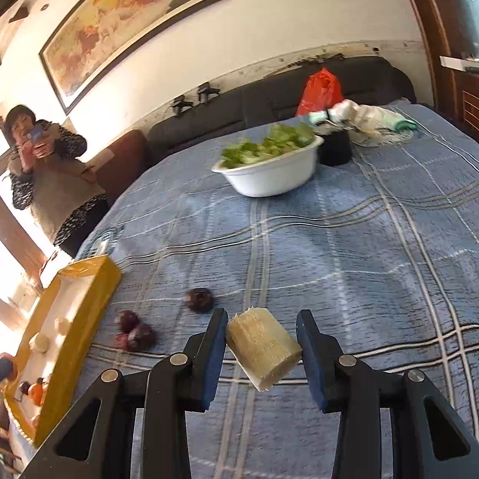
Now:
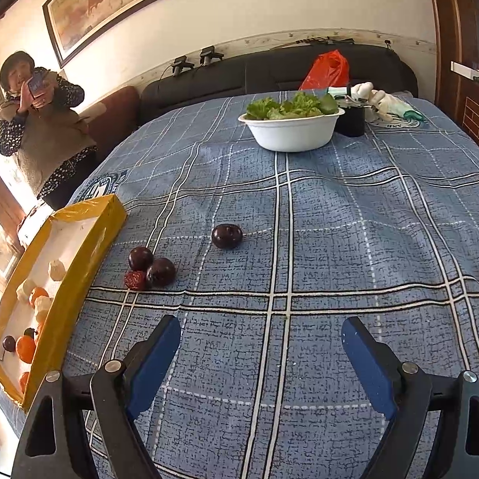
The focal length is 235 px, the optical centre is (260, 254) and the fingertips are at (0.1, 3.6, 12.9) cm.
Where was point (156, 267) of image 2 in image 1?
[137, 332]
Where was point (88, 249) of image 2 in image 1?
[86, 309]
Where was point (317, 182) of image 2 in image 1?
[294, 229]
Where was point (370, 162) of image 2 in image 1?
[353, 194]
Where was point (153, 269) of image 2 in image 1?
[134, 334]
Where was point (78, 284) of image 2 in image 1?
[80, 341]
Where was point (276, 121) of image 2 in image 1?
[247, 167]
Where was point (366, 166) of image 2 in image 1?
[350, 200]
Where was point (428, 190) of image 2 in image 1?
[422, 217]
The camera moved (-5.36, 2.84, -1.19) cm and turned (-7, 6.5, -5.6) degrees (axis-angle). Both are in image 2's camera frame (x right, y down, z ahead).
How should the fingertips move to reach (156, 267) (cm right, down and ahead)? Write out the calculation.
In image 1: (137, 332)
Lens distortion: too large to triangulate
Depth ≈ 20.4 cm
Right of the camera ≈ -9.7 cm
Down from the camera ≈ 1.3 cm
From the fingertips = (right, down, depth) - fingertips = (-9.7, 1.3, 20.4) - (0.1, 3.6, 12.9) = (-9.8, -2.3, 7.5) cm
Between the fingers? no
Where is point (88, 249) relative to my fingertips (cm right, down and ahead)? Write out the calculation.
In image 1: (86, 309)
Lens distortion: too large to triangulate
Depth ≈ 23.3 cm
Right of the camera ≈ -21.1 cm
Down from the camera ≈ -0.6 cm
From the fingertips = (right, down, depth) - fingertips = (-21.1, -0.6, 23.3) - (0.1, 3.6, 12.9) = (-21.2, -4.2, 10.4) cm
Between the fingers? no
